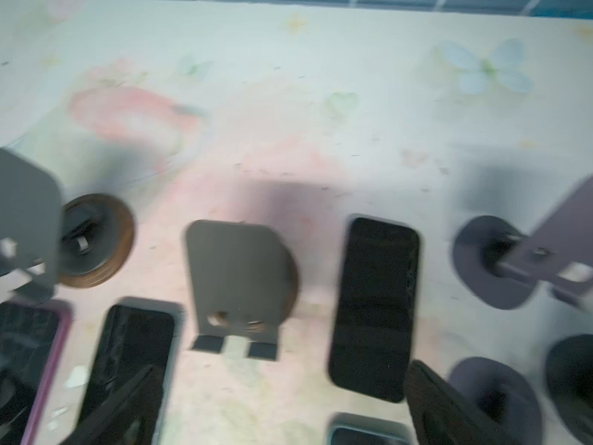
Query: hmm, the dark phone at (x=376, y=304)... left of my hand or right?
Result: Right
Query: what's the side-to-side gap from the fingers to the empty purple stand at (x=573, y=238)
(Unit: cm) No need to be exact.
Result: 21 cm to the right
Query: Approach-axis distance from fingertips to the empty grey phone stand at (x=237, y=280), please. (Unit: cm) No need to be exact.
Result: 8 cm
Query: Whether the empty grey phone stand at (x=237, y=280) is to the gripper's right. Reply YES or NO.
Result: NO
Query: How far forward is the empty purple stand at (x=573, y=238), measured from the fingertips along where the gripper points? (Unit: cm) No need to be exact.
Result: 9 cm
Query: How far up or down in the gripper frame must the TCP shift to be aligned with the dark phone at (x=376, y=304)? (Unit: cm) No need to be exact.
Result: 7 cm down
